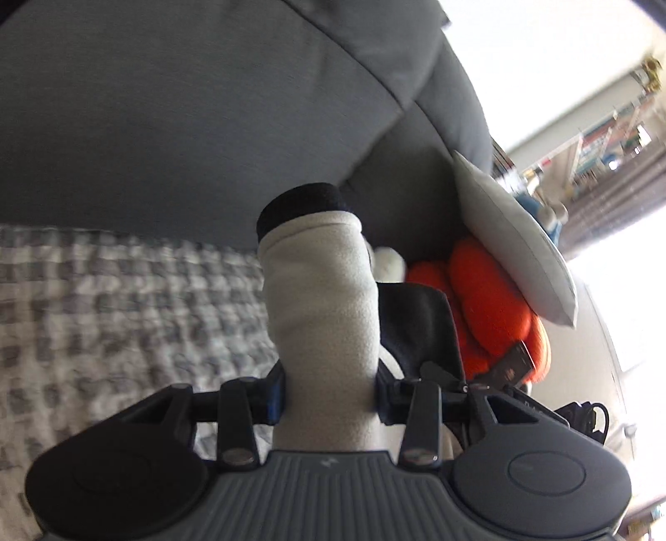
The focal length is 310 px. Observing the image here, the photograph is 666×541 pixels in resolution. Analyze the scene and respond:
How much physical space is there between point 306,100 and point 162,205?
16.1 centimetres

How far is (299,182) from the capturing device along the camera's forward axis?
31.5 centimetres

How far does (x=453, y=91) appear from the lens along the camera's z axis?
41.7 centimetres

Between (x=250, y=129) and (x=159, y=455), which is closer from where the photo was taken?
(x=159, y=455)

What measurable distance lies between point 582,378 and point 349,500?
8.214 feet

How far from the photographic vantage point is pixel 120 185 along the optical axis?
0.19 metres

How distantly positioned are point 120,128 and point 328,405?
0.730ft

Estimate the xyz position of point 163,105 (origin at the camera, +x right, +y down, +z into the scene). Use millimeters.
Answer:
(-119, -136, 172)

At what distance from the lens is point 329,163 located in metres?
0.33

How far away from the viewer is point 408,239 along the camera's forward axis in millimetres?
572

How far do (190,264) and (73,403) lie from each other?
181 millimetres

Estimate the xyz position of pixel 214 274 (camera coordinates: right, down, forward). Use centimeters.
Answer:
(-11.6, -1.9, 30.5)

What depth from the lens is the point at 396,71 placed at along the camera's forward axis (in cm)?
29.2

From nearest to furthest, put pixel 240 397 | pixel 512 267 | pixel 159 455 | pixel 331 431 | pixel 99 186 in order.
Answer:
1. pixel 159 455
2. pixel 240 397
3. pixel 331 431
4. pixel 99 186
5. pixel 512 267

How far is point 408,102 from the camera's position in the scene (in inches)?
13.92

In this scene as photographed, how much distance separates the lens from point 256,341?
0.30m

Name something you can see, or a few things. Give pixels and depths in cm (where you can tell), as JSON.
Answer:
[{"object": "grey-and-white checked blanket", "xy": [104, 312]}, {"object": "pale grey pillow", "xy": [511, 246], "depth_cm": 47.5}, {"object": "orange plush", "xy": [486, 308], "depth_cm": 49.1}]

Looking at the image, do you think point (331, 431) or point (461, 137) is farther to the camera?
point (461, 137)
